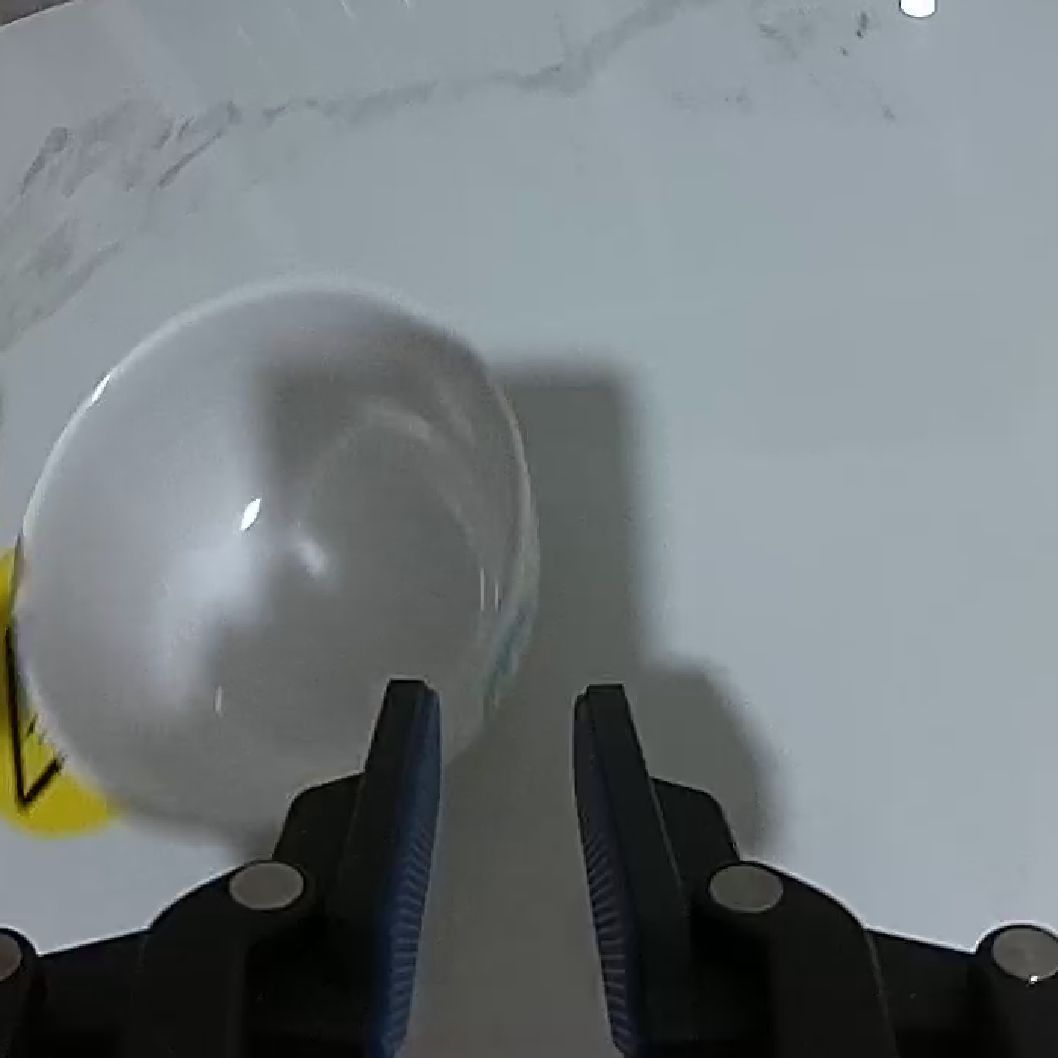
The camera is 0.20 m above the tabletop.
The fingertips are 0.08 m off the tabletop.
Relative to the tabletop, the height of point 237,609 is 0.02 m.
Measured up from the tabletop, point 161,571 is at 0.04 m.
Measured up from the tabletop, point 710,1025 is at 0.12 m.
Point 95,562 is 0.05 m above the tabletop.
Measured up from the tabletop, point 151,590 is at 0.04 m.
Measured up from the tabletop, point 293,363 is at 0.05 m.
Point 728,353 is 0.00 m above the tabletop.
